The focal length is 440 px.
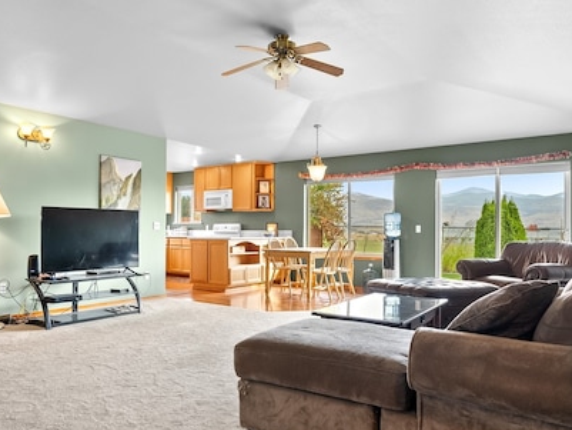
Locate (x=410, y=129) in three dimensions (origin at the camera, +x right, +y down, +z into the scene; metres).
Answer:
(1.86, -1.29, 6.88)

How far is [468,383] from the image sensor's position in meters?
1.68

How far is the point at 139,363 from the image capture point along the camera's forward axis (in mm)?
3377

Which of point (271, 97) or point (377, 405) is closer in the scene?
point (377, 405)

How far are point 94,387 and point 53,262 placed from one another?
247cm

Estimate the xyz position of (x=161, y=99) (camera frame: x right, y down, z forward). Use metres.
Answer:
(-1.62, -1.50, 5.67)

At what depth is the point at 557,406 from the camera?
152cm

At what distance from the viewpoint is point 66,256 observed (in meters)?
4.92

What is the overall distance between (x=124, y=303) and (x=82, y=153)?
212 centimetres

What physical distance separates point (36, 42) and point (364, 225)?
5978 millimetres

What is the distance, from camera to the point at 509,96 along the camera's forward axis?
558 cm

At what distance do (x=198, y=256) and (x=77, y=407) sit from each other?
5436 millimetres

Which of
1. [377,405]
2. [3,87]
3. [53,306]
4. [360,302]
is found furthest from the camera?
[53,306]

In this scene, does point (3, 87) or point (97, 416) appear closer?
point (97, 416)

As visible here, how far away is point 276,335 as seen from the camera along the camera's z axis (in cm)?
229

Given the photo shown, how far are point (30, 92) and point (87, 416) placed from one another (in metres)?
3.91

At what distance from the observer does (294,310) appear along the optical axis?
5725 millimetres

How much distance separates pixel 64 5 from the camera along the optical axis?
11.9ft

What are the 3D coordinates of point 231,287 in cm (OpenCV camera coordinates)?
(-97, 128, 769)

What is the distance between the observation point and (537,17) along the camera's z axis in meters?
3.26

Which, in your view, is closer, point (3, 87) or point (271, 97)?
point (3, 87)

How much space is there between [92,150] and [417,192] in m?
5.14

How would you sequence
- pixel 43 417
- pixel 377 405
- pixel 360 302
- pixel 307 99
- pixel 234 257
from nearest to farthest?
1. pixel 377 405
2. pixel 43 417
3. pixel 360 302
4. pixel 307 99
5. pixel 234 257
